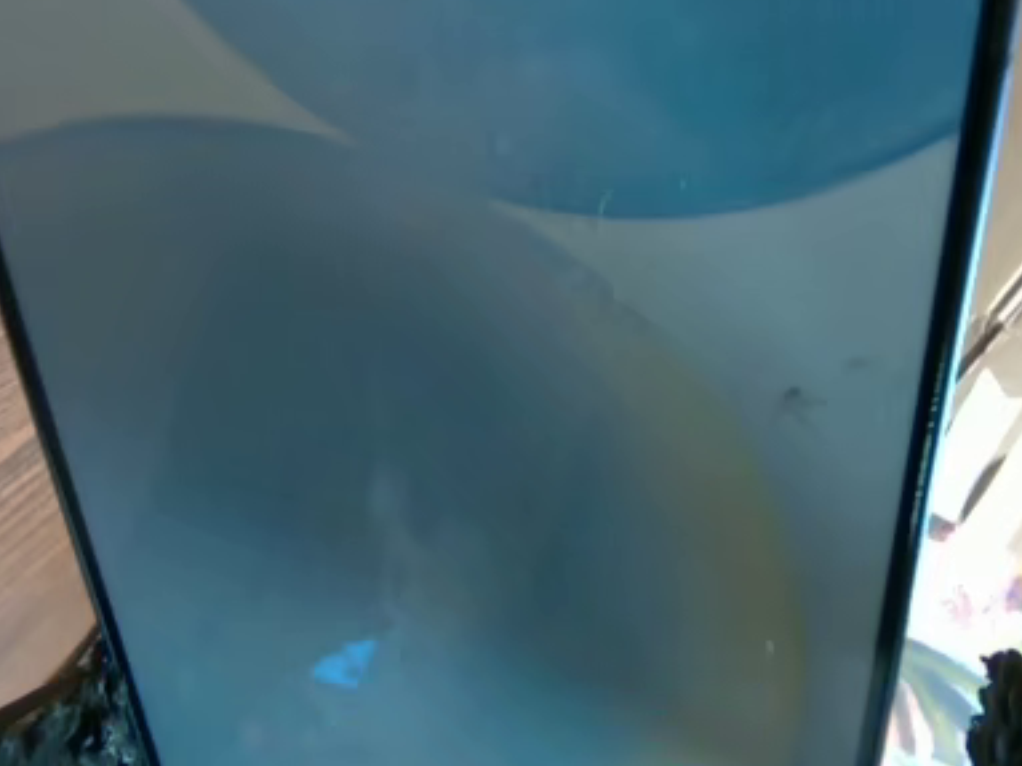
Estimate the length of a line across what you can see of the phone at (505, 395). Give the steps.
True size: about 7.3 cm
Opposite edges: (28, 395), (943, 395)
Apparent size = 943 - 28 = 915 px
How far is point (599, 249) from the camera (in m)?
0.063
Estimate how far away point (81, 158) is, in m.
0.061
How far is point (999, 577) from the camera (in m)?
0.994
